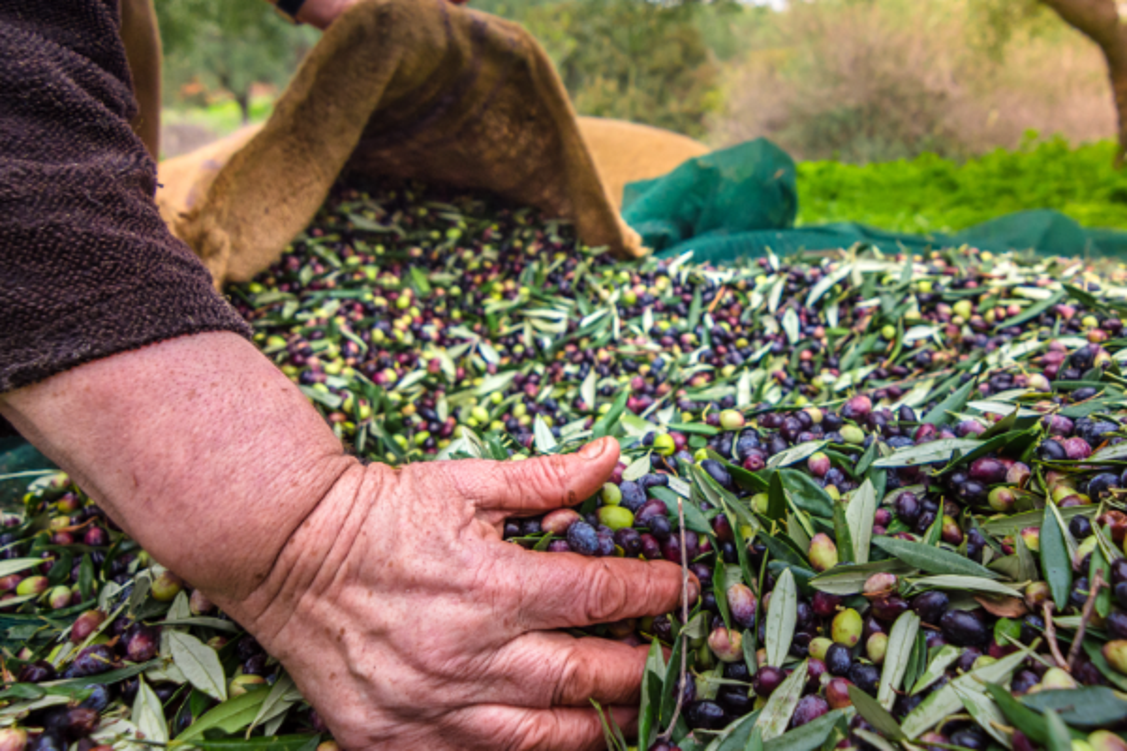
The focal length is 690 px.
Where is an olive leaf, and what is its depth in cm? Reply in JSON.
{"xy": [932, 558], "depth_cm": 27.2}
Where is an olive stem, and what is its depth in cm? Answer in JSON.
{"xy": [684, 622], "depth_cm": 27.6}
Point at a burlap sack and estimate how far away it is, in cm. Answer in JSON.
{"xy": [600, 139], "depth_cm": 100.5}
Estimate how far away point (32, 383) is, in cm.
24.6
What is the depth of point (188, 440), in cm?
25.1
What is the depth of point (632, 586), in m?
0.282
